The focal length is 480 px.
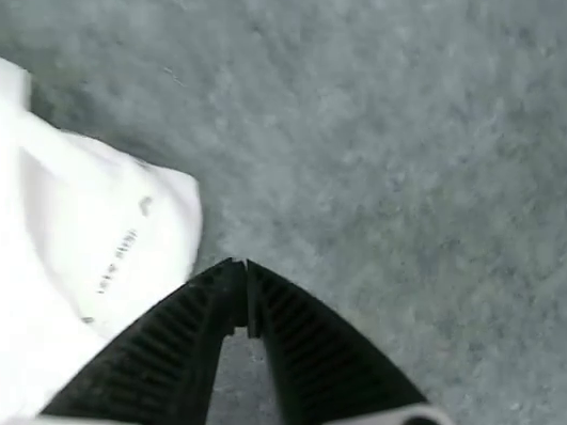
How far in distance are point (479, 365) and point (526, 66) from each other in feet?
0.402

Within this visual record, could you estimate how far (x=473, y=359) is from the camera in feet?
0.683

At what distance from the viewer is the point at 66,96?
156mm

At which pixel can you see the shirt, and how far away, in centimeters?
(37, 248), 16.8 centimeters

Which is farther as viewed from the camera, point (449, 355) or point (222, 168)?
point (449, 355)

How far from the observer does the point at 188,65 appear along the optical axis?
158 millimetres

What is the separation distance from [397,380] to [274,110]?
4.05 inches

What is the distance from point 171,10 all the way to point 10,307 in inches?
4.62

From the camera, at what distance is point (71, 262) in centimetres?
17.1

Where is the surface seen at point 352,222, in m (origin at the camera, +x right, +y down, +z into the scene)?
(0.026, 0.004, 0.182)

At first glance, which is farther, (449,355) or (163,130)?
(449,355)

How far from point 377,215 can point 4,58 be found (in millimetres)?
136

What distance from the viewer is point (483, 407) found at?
21.7cm

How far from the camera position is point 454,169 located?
0.593 ft

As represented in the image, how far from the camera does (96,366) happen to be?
3.62 inches

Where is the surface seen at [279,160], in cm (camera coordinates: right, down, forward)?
(-0.2, -1.8, 17.1)

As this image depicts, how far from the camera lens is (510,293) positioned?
0.201 meters
